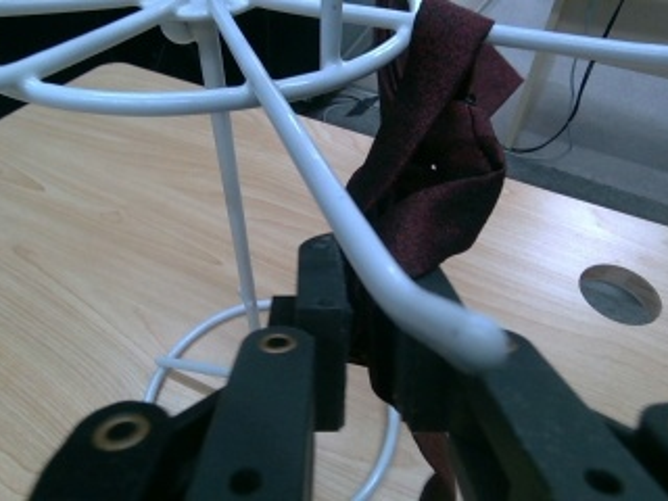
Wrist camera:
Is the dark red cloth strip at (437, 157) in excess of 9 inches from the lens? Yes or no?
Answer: no
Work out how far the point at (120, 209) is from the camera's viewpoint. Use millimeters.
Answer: Close to 353 millimeters.
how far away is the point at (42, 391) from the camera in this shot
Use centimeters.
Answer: Estimated at 25.0 centimeters.
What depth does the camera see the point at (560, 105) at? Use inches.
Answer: Approximately 64.0 inches.
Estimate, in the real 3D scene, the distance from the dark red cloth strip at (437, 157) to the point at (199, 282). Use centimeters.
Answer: About 23.9 centimeters.
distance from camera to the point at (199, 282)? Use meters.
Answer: Looks like 0.301 meters.
